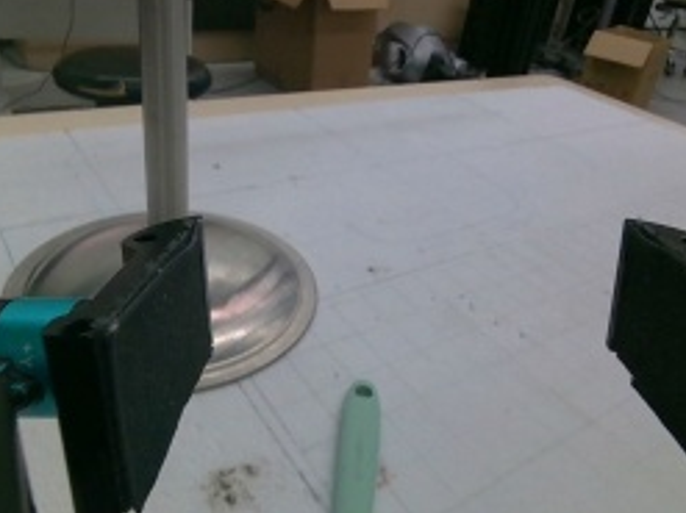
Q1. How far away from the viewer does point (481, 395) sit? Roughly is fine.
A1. 27 cm.

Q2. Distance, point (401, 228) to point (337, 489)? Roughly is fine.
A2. 20 cm.

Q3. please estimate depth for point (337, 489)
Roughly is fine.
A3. 22 cm.

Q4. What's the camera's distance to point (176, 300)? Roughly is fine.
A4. 9 cm.

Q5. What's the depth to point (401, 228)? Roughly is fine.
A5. 39 cm.

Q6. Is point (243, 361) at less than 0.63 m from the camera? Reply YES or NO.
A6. YES.

